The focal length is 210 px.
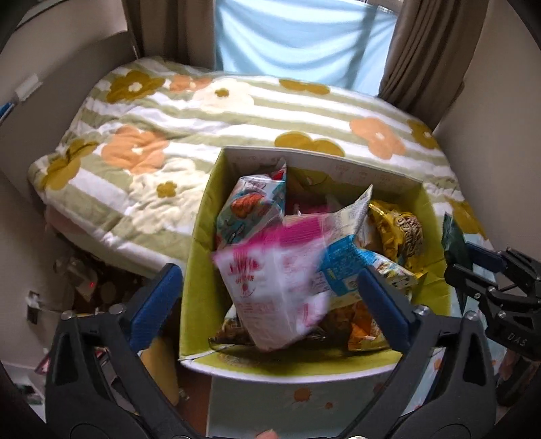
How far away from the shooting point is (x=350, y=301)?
17.4cm

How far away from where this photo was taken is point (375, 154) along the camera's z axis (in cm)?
74.2

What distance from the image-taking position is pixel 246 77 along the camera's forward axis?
916 mm

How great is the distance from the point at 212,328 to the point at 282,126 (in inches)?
28.88

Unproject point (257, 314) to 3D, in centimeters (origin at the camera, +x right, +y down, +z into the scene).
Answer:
(-1.0, 8.7, 15.1)

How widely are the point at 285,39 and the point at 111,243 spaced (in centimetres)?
135.8

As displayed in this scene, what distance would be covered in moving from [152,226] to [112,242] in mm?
147

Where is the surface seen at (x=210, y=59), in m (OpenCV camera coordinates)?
(-0.379, -0.940, 1.053)

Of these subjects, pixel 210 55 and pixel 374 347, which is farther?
pixel 210 55

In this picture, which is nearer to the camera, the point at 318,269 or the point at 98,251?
the point at 318,269

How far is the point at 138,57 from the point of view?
84.7 centimetres

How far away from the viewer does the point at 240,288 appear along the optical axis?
16.3 cm

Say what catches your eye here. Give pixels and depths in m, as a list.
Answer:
- box [203, 216]: 0.208 m
- pink bag [277, 287]: 0.152 m

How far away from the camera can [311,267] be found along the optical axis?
0.556ft

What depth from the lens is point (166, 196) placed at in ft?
1.759

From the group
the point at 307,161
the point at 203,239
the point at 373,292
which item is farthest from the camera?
the point at 307,161

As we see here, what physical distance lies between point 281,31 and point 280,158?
1.199m

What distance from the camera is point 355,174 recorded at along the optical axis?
0.272 metres
